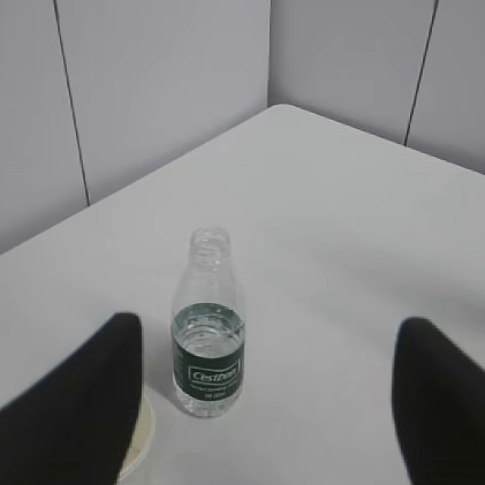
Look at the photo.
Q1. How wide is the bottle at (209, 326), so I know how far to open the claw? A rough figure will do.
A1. 2 inches

